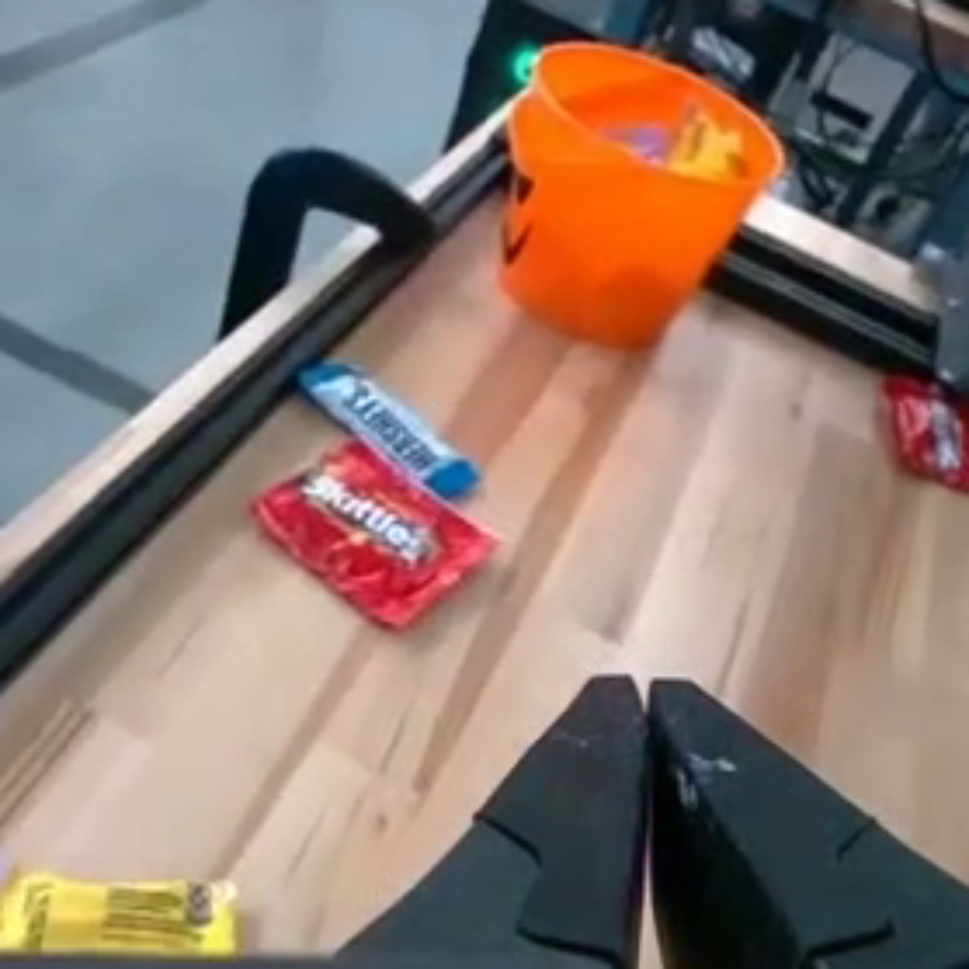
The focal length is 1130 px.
Given the location of the shiny red candy at (939,432), what camera-frame translation (left/right, up/down, forward/back) would bring the red packet at (359,526) to it?
=> right by 31.2 cm, up by 5.9 cm and forward by 21.0 cm
To put the yellow candy packet at (43,911) where the shiny red candy at (939,432) is, should it go right or left in the photo?
=> right
In the image, should the red packet at (359,526) move up or down to reach the yellow candy packet at (43,911)?
=> down
